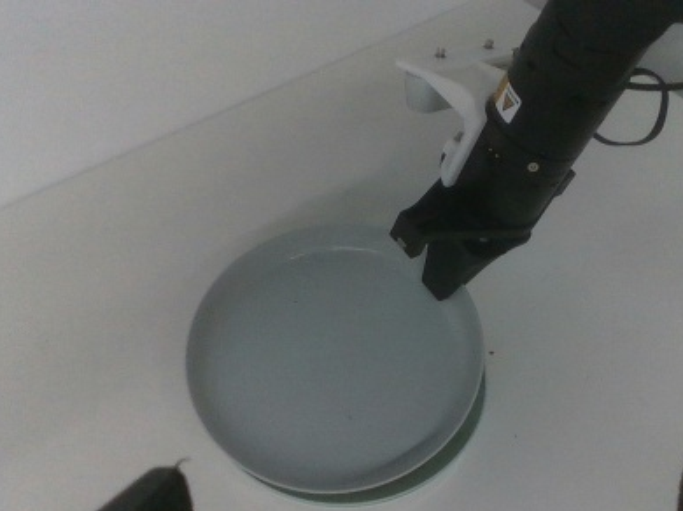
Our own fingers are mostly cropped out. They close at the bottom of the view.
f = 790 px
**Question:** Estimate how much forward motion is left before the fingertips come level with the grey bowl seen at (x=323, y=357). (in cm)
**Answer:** 39.8 centimeters

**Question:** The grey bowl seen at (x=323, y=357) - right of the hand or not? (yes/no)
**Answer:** No

